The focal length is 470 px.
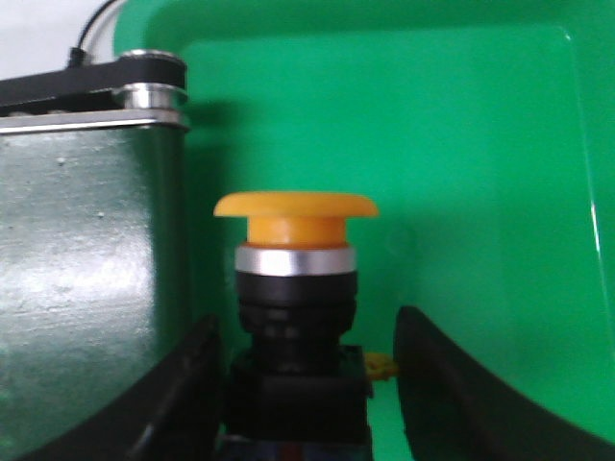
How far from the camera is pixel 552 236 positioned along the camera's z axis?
0.251 metres

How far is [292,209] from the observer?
95 mm

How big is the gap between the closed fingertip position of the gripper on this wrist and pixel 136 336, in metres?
0.081

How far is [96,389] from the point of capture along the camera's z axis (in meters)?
0.161

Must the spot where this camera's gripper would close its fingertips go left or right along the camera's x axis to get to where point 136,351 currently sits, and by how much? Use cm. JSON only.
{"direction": "left", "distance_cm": 6.2}

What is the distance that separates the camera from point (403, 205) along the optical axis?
247 millimetres

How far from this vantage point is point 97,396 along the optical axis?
0.161 m

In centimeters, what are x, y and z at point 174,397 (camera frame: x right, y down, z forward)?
(-2.3, 2.9, 7.9)

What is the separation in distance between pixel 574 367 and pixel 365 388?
199mm

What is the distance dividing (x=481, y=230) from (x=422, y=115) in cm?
6.9

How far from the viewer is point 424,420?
0.308ft

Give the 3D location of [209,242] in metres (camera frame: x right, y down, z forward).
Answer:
(-0.050, 0.011, 0.234)

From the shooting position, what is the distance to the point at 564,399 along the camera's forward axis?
24.2 centimetres

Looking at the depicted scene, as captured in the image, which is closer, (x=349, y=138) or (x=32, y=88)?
(x=32, y=88)

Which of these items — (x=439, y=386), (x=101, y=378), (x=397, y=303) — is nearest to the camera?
(x=439, y=386)

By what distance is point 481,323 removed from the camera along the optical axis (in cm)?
24.4

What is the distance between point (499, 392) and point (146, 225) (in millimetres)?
136

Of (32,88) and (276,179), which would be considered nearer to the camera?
(32,88)

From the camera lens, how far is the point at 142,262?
0.563 ft

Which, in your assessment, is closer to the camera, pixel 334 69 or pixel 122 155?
pixel 122 155

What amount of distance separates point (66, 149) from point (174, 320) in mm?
73

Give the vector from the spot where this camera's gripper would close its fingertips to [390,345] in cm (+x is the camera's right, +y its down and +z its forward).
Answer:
(3.9, 3.1, 12.0)

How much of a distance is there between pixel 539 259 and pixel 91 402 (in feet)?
0.714

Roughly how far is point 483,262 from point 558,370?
2.60 inches

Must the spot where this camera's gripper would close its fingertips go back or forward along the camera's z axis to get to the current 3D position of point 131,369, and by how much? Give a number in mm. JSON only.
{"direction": "forward", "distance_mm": 47}

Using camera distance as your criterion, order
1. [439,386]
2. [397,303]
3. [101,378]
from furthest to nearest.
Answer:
1. [397,303]
2. [101,378]
3. [439,386]

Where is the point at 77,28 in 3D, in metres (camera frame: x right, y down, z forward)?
(-0.116, -0.095, 0.235)
